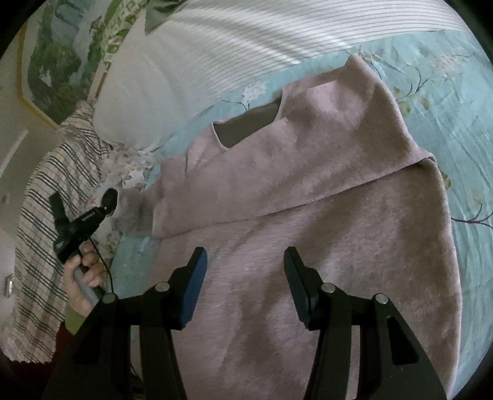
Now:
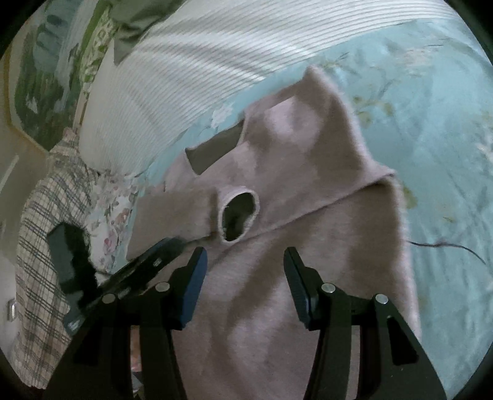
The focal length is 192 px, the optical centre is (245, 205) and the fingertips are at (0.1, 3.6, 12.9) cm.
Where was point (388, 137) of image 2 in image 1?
[426, 127]
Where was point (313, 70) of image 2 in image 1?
[357, 59]
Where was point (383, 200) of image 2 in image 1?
[423, 180]
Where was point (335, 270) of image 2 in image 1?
[386, 239]
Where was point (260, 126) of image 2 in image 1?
[301, 103]
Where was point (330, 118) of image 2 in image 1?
[374, 103]
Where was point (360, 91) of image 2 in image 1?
[400, 83]
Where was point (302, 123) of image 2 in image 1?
[347, 104]
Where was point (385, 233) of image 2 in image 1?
[430, 206]
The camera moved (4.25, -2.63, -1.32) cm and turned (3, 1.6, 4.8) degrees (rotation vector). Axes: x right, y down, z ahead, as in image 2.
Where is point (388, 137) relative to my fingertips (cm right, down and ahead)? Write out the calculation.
In image 1: (426, 127)
Lens distortion: too large to triangulate
Depth by eye ≈ 15.5 cm
Right of the camera ≈ 15.6 cm
Down from the camera ≈ -7.4 cm
From the fingertips = (right, down, depth) - fingertips = (15.6, -7.4, 15.5) - (0.1, 3.6, 12.9) = (15.5, -11.0, 2.6) cm
Between the fingers? no
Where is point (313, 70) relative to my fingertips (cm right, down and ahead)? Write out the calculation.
In image 1: (357, 59)
Lens distortion: too large to triangulate
Depth by eye ≈ 19.1 cm
Right of the camera ≈ 8.9 cm
Down from the camera ≈ -17.4 cm
From the fingertips = (right, down, depth) - fingertips = (8.9, -17.4, 19.1) - (0.1, 3.6, 12.9) = (8.8, -21.0, 6.2) cm
Between the fingers? no
